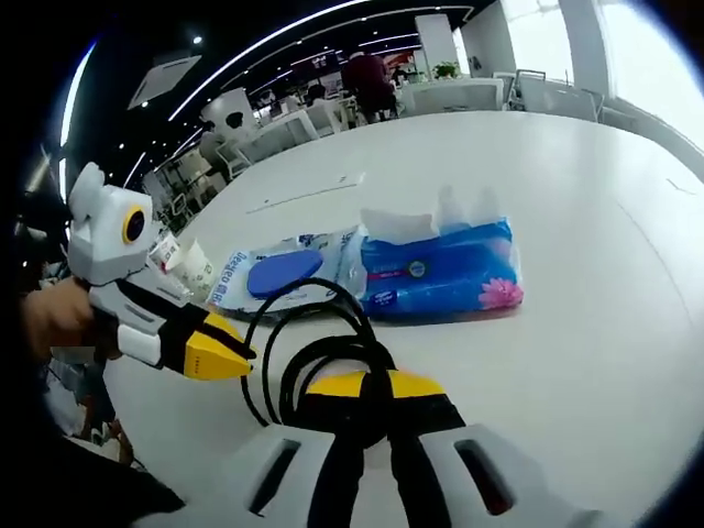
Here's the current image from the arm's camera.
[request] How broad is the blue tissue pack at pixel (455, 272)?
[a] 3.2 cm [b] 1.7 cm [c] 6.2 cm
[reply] c
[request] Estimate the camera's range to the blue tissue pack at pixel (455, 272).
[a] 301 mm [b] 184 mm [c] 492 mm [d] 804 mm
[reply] b
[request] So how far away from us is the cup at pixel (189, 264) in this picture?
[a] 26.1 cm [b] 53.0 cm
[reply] a
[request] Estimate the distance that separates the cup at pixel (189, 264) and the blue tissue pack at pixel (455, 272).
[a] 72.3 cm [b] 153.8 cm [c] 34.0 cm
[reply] c
